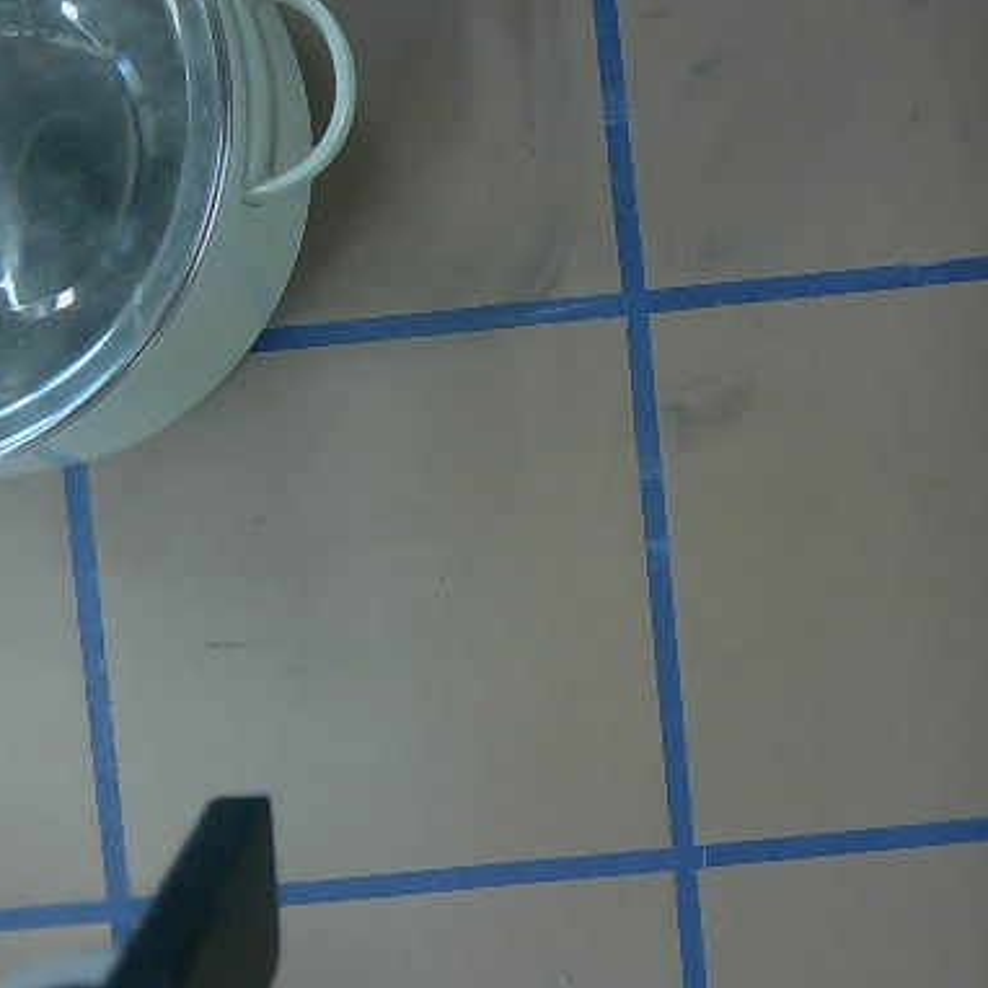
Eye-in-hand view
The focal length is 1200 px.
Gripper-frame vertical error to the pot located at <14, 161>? Looks like 10.8cm up.
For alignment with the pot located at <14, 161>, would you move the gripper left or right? It's left for the pot located at <14, 161>.
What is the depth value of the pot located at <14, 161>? 42.7cm or so.
